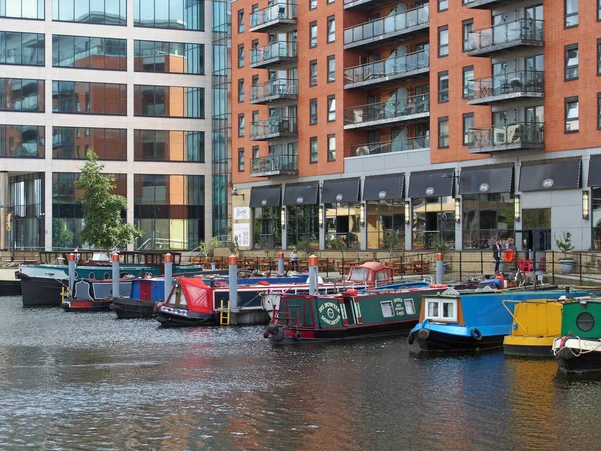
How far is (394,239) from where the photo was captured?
67.5m

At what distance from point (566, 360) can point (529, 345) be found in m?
3.65

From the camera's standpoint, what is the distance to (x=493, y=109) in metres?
60.9

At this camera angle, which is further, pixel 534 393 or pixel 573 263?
pixel 573 263

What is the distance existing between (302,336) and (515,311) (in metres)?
8.67

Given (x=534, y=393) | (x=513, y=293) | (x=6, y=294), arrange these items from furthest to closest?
(x=6, y=294), (x=513, y=293), (x=534, y=393)

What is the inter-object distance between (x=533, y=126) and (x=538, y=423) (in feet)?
121

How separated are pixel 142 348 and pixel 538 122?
2946cm

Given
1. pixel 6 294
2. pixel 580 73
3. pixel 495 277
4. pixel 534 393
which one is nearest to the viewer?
pixel 534 393

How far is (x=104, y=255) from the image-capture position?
69812 millimetres

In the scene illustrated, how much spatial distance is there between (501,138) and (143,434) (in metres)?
40.2

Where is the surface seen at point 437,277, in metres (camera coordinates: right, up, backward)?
(6.55, -2.47, -49.22)

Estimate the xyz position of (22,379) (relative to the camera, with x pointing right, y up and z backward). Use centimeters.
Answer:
(-823, -456, -3045)

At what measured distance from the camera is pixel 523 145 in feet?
188

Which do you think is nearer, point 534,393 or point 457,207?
point 534,393

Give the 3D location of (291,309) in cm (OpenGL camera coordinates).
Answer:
(-32, -311, -3828)

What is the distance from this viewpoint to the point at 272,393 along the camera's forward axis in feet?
89.9

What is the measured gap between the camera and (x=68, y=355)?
36.0 meters

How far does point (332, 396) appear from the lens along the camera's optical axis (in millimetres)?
26859

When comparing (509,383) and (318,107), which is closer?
(509,383)

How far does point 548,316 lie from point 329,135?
44.8 m

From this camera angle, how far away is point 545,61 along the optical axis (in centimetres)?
5747

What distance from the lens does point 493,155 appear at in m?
60.8
